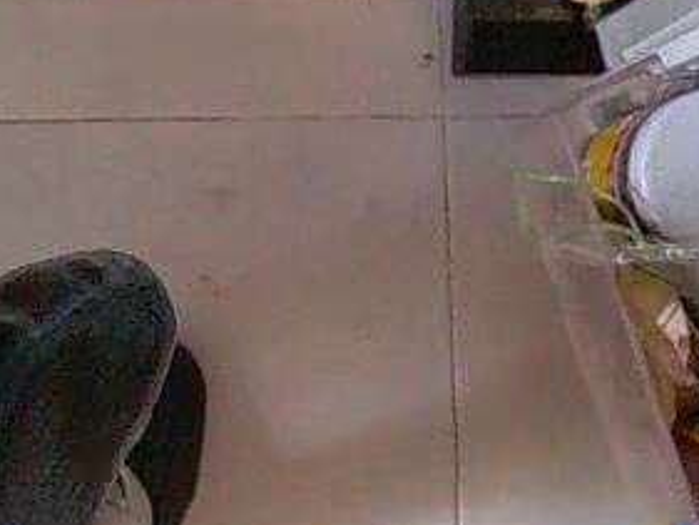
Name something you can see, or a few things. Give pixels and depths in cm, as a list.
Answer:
- door bin [692, 332]: 36.5 cm

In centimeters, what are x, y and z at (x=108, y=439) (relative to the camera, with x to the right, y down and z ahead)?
(-2.2, 1.6, 9.1)

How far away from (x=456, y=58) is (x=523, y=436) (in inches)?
9.66

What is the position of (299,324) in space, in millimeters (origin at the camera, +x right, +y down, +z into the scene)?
(-31, 38, 629)

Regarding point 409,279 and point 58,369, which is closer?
point 58,369

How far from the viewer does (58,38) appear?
599 mm

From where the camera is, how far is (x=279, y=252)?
625 mm

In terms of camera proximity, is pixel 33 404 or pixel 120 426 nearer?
pixel 33 404

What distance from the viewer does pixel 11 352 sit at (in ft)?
0.241

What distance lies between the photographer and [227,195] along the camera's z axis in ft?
2.030

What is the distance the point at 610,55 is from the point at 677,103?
177 mm

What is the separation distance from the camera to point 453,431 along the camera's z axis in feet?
2.109

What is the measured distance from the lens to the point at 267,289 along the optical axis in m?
0.626

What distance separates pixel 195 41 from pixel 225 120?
5.2 cm

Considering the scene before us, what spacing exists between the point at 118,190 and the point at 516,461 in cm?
30.4

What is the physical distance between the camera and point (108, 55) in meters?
0.603

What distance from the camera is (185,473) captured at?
2.013 feet

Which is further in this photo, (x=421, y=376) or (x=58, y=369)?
(x=421, y=376)
